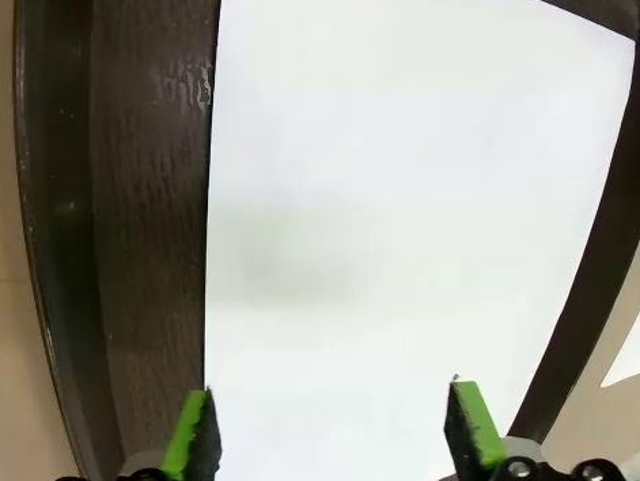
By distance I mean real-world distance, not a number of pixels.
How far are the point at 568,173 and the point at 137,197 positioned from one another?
0.658 ft

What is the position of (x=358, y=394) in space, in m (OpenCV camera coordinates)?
(0.019, 0.076, 0.232)

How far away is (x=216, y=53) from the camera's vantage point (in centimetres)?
14.0

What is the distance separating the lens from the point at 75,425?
15.9 cm

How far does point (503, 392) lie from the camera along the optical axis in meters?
0.29

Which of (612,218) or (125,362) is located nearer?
(125,362)

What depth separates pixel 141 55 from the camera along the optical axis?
132 millimetres

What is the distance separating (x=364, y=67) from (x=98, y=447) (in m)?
0.18

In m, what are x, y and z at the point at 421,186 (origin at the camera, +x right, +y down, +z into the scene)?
(0.041, -0.021, 0.192)

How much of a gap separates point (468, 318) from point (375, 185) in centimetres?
9.9

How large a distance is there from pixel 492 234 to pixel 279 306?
0.347ft

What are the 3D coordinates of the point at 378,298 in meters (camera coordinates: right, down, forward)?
(0.025, 0.025, 0.209)

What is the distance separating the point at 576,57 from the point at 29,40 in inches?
8.56

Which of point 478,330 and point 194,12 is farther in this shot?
point 478,330

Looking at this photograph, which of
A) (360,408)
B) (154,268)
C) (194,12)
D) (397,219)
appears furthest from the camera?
(360,408)

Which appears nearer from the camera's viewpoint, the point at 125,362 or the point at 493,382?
the point at 125,362

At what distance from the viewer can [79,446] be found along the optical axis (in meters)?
0.16

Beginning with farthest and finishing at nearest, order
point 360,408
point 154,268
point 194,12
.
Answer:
1. point 360,408
2. point 154,268
3. point 194,12

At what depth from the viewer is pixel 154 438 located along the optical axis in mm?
197

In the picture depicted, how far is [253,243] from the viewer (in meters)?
0.17

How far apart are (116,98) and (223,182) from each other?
4.5 centimetres

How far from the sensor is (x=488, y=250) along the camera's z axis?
225mm

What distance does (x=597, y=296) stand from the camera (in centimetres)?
26.1
